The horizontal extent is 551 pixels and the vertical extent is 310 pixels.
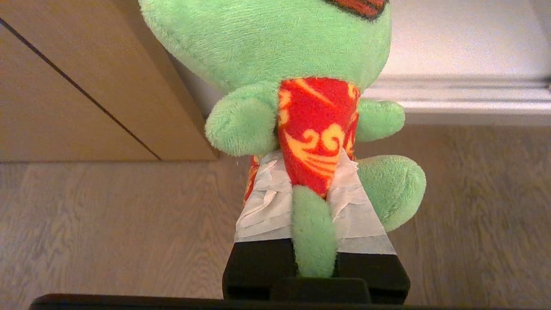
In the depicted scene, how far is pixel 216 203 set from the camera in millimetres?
706

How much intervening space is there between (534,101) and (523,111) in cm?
3.3

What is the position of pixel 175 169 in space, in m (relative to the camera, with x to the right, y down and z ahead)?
(-0.269, 0.027, 0.746)

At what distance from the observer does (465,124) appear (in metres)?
0.754

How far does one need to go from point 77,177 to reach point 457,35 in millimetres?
1119

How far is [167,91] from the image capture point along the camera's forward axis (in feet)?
1.492

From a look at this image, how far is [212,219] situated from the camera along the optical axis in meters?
0.689

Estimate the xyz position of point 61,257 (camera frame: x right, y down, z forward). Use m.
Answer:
(-0.527, 0.240, 0.675)

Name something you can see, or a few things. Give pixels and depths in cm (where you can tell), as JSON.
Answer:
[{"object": "brown cabinet", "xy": [65, 86], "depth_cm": 44.4}, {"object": "green frog", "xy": [275, 47]}]

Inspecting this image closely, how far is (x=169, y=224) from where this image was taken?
2.270 ft

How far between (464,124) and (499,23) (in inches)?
12.37

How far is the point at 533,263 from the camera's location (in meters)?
0.616

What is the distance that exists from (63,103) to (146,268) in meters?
0.402

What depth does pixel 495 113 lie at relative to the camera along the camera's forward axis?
27.85 inches

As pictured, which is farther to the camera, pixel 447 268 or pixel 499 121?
pixel 499 121

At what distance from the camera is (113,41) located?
0.358 m

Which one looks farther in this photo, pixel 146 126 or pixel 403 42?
pixel 403 42

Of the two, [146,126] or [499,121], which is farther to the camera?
[499,121]
